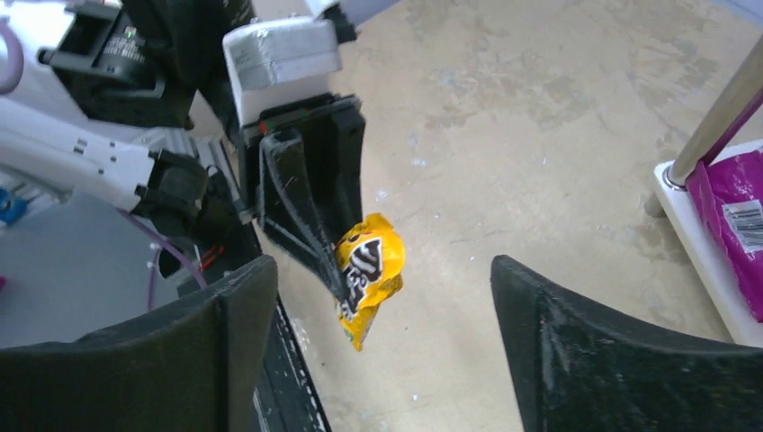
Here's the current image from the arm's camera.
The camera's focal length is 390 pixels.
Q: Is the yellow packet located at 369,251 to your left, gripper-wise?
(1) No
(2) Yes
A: 2
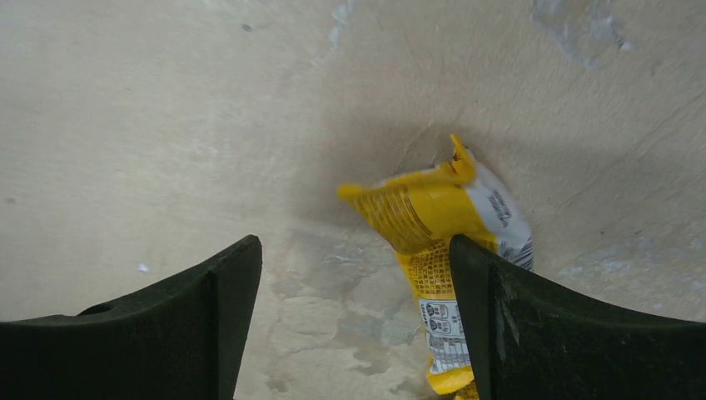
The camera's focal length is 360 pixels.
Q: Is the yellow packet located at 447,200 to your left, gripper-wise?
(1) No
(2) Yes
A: 1
